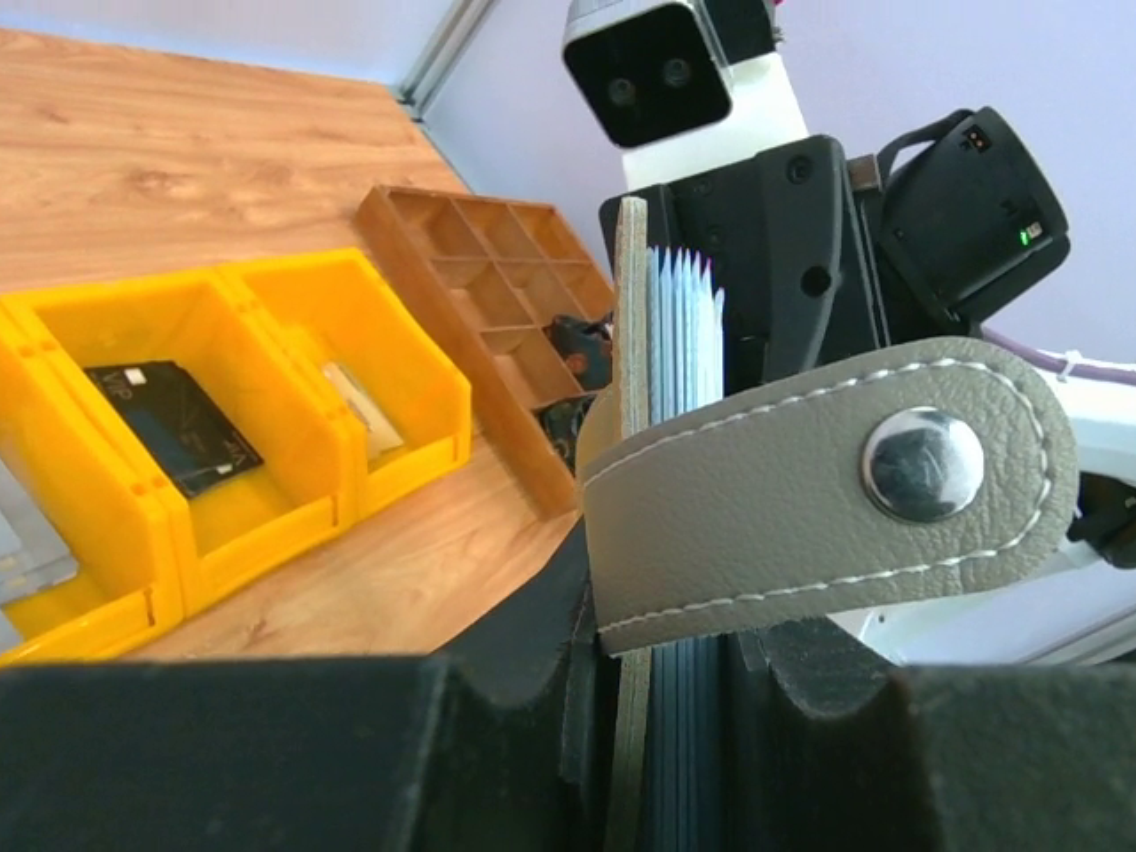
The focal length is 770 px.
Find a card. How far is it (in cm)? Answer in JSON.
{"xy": [203, 453], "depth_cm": 47.1}
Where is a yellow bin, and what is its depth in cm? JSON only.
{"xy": [165, 318], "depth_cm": 46.6}
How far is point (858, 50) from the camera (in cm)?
76.9
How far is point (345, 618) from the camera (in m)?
0.487
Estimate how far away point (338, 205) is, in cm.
72.0
